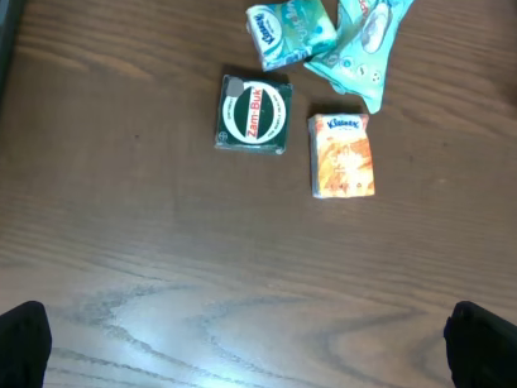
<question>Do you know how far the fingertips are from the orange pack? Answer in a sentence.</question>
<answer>Distance is 282 mm.</answer>
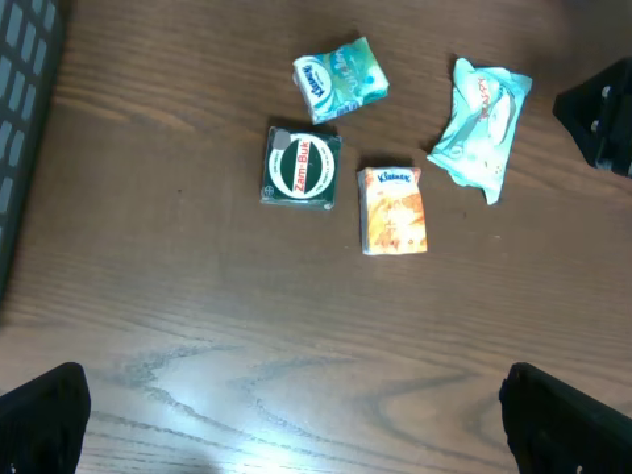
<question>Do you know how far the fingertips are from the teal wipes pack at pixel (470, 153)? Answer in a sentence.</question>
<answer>Distance is 346 mm.</answer>
